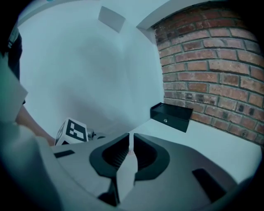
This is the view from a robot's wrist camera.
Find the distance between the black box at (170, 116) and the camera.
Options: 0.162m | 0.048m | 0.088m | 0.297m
0.297m
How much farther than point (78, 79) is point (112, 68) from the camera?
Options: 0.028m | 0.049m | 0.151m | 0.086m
0.086m
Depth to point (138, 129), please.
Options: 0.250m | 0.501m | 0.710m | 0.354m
0.354m
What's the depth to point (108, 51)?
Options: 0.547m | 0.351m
0.351m
